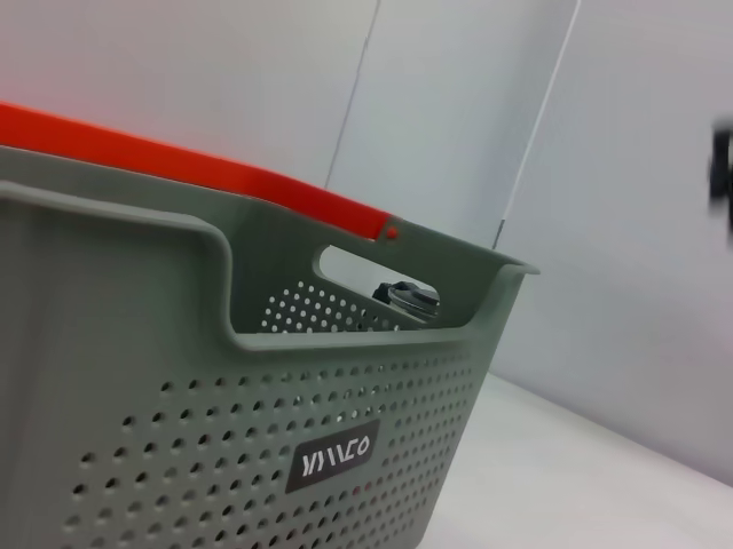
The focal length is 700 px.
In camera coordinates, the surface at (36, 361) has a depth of 17.8 cm.
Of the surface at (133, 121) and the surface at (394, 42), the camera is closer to the surface at (133, 121).
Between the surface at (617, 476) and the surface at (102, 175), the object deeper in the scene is the surface at (617, 476).
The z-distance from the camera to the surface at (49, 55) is 41.8 cm.
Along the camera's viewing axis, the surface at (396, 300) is 65.4 cm out.
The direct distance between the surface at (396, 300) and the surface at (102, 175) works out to 30.2 cm.
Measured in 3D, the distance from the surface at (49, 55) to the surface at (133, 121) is 6.9 cm.
